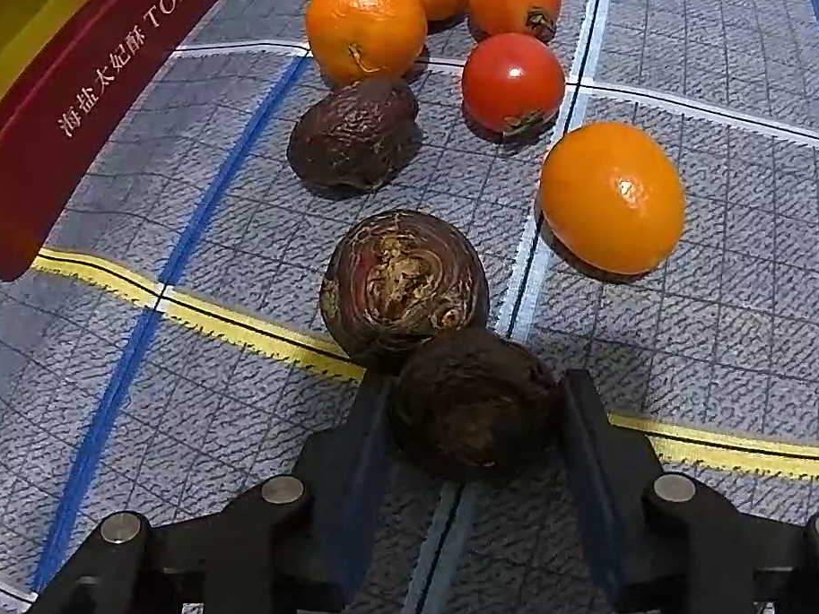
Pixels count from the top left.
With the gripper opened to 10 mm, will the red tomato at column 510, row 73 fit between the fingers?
No.
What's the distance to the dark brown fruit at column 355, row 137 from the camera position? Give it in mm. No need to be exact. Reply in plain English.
Estimated at 141 mm.
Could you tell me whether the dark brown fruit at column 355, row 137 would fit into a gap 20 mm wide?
No.
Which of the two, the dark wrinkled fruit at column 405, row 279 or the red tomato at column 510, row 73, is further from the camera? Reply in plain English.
Farther: the red tomato
